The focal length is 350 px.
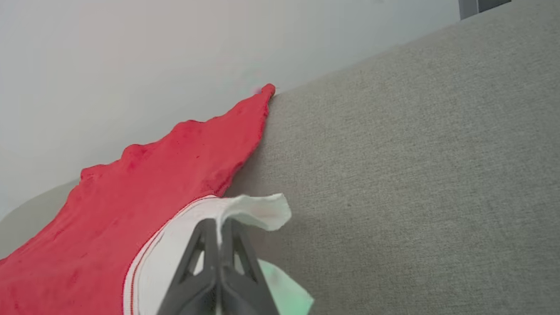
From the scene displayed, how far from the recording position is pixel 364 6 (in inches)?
21.99

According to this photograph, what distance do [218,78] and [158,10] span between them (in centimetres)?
15.3

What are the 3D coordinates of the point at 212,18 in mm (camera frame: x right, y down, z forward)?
(-106, -217, 544)

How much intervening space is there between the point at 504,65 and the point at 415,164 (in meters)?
0.119

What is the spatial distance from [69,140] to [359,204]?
2.174ft

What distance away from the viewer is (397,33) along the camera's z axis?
59.6 cm

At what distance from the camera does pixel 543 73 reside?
300mm

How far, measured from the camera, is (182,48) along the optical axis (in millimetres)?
573

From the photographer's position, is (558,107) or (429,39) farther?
(429,39)

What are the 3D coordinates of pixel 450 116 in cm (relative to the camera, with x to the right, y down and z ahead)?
(13.2, -3.2, 30.5)

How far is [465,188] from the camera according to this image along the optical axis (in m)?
0.259

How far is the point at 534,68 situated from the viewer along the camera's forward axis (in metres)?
0.307

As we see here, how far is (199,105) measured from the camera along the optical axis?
0.662 meters

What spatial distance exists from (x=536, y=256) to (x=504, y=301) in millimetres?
32

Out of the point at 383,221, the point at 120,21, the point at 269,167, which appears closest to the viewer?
the point at 383,221

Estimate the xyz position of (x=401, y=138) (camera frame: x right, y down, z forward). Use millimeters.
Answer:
(96, -15, 306)

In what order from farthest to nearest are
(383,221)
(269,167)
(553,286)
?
(269,167)
(383,221)
(553,286)

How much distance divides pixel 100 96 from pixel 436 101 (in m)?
0.562

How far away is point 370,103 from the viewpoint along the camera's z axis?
1.161 ft

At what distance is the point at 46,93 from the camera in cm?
60.6

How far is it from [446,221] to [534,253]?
47mm

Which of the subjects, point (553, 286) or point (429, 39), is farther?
point (429, 39)

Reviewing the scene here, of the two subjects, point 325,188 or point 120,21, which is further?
point 120,21
